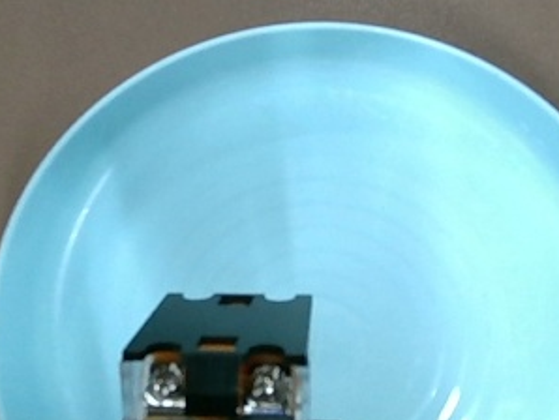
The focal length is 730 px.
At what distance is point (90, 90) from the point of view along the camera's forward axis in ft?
0.682

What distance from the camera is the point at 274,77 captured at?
0.197m

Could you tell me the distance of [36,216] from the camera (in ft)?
0.654

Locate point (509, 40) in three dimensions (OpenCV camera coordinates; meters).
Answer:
(0.063, -0.047, 0.199)

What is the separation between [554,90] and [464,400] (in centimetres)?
9.3

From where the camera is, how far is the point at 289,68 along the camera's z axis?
0.195m

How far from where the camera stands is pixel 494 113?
0.193 m

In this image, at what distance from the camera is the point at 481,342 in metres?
0.212

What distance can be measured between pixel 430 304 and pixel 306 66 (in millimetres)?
77

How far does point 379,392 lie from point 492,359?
1.36 inches

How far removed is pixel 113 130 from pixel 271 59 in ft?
0.153

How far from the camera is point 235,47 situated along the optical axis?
18.6 cm

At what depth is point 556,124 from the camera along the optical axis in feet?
0.603

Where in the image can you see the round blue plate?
(468,244)

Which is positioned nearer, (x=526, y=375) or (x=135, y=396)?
(x=135, y=396)

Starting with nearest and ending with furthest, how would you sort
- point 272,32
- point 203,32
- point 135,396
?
point 135,396, point 272,32, point 203,32

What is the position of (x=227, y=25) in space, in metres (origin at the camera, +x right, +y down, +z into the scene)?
(-0.014, -0.051, 0.203)
